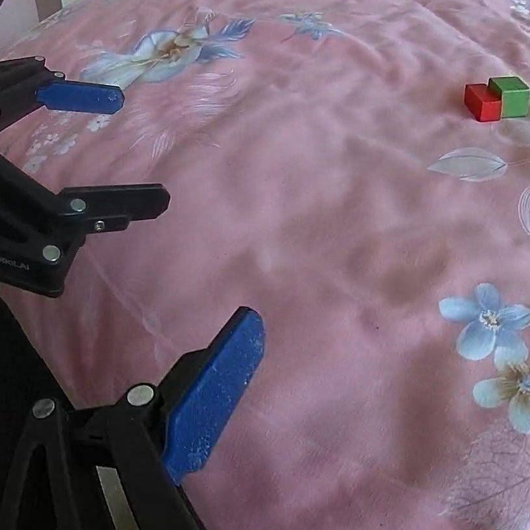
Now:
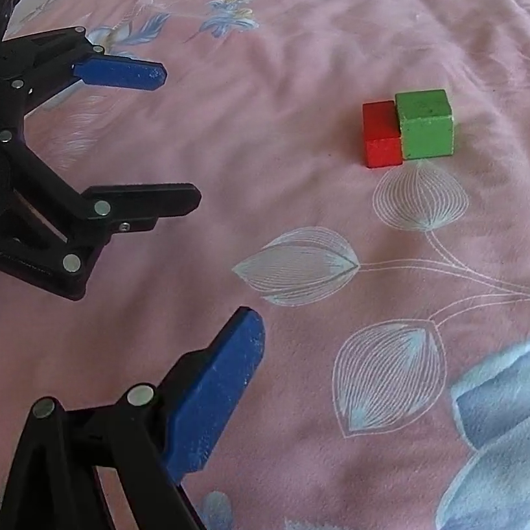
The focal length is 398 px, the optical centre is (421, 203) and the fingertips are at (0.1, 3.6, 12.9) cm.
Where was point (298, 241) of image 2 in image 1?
[462, 155]
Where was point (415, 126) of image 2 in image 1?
[509, 95]
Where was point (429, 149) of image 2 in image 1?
[513, 111]
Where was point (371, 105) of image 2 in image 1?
[472, 85]
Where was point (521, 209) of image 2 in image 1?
out of view
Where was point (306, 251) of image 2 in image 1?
[471, 158]
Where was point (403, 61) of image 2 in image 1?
[471, 63]
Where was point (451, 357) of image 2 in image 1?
out of view
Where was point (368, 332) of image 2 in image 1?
out of view
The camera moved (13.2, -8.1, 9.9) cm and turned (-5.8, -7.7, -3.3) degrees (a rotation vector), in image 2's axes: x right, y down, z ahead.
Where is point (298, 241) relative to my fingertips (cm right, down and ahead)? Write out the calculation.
Same point in image 1: (462, 155)
Lens distortion: small
Without the rotation = (462, 155) rotated by (5.8, 7.7, 3.3) degrees = (522, 116)
Shift in x = 522 - 298 = 224 px
Pixels from centre = 522 - 421 = 101 px
Depth = (focal length × move right - pixels from centre × move ahead) / shift = (398 × 13.2 - 101 × 9.9) / 224 = (5253.6 - 999.9) / 224 = 4253.7 / 224 = 19.0 cm
Right of the camera ≈ -6.1 cm
Down from the camera ≈ 1.9 cm
Offset = (right, down, depth) - fingertips = (-6.1, 1.9, 19.0) - (0.1, 3.6, 12.9) = (-6.2, -1.7, 6.1) cm
Between the fingers? no
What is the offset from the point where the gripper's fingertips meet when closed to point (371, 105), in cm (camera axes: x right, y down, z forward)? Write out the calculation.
Same point in image 1: (472, 85)
Lens distortion: small
Without the rotation = (472, 85) rotated by (5.8, 7.7, 3.3) degrees = (539, 40)
Shift in x = 539 - 371 = 168 px
Pixels from centre = 539 - 421 = 118 px
Depth = (focal length × move right - pixels from centre × move ahead) / shift = (398 × 13.2 - 118 × 9.9) / 168 = (5253.6 - 1168.2) / 168 = 4085.4 / 168 = 24.3 cm
Right of the camera = (x - centre x) × depth / focal length = (371 - 421) × 24.3 / 398 = -3.1 cm
Down from the camera = (y - centre y) × depth / focal length = (105 - 203) × 24.3 / 398 = -6.0 cm
Offset = (right, down, depth) - fingertips = (-3.1, -6.0, 24.3) - (0.1, 3.6, 12.9) = (-3.2, -9.6, 11.4) cm
Between the fingers? no
